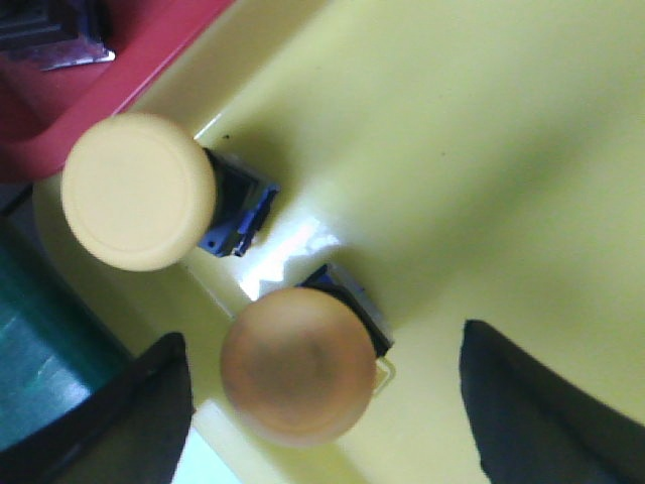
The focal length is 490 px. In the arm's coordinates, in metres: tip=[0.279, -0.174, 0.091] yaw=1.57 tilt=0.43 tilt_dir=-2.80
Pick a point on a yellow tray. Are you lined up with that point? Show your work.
Yellow tray: pixel (454, 145)
Spot straight below the gripper: (330, 362)
Error right in the picture ≈ 0.039 m
Error up in the picture ≈ 0.065 m
Picture right, in the arm's axes = (cos(yaw), sin(yaw)) = (cos(1.57), sin(1.57)) = (0.001, 1.000)
Picture up, in the arm's axes = (-sin(yaw), cos(yaw)) = (-1.000, 0.001)
Move = error right × picture right + error up × picture up = 0.039 × (0.001, 1.000) + 0.065 × (-1.000, 0.001) = (-0.065, 0.039) m
Target = tip + move = (0.279, -0.174) + (-0.065, 0.039) = (0.214, -0.135) m
Distance to move = √((-0.065)² + 0.039²) = 0.076 m
Lined up (within 0.02 m)? 0.076 ≥ 0.02, so no
